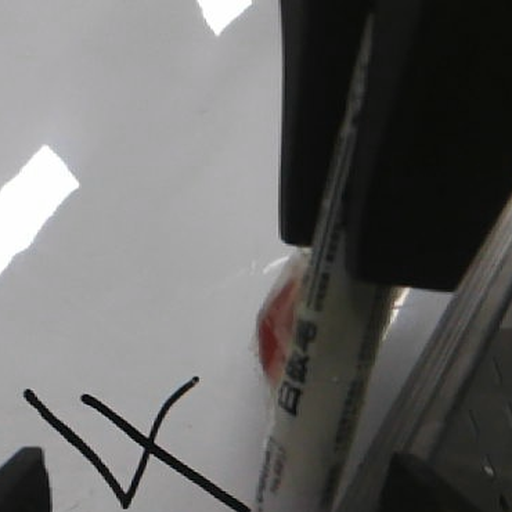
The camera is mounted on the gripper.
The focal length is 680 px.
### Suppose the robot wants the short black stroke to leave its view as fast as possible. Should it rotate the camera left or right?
right

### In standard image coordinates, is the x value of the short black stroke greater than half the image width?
no

